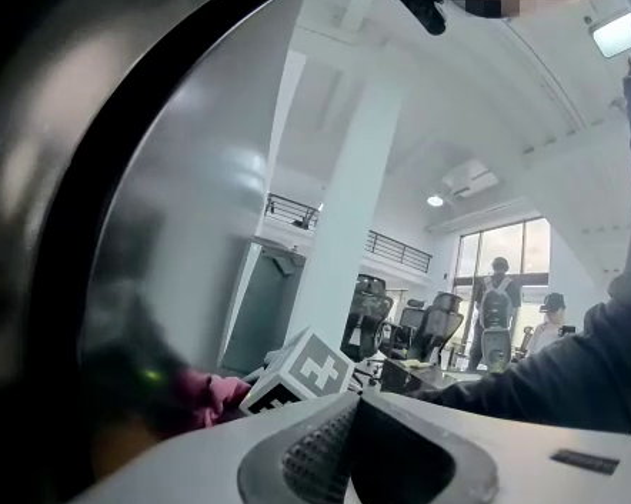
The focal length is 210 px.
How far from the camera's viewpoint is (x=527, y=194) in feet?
5.027

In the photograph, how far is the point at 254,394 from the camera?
150 millimetres

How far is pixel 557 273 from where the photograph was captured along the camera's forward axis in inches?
110.61

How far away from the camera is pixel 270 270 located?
124.6 cm

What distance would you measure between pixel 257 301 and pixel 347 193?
2.498 feet

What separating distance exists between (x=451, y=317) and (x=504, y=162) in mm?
1497

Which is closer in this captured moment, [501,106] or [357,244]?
[357,244]

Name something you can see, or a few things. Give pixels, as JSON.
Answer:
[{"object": "windows", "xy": [511, 244]}, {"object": "fridge wall", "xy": [164, 229]}]

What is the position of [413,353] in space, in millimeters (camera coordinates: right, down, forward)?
(834, 874, 1603)

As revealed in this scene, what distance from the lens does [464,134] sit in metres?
1.393

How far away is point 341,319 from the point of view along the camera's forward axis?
830 mm

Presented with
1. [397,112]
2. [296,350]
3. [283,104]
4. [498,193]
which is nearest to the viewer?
[296,350]

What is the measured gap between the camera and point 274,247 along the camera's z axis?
1.258 m

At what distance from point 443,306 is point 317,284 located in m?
1.351

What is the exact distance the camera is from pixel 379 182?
94.8 centimetres

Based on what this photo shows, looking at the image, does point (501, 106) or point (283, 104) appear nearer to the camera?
point (501, 106)

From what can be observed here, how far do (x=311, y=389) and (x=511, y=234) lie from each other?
674.0 cm

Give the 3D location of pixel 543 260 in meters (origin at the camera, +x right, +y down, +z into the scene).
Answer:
(5.166, -0.018, 3.334)
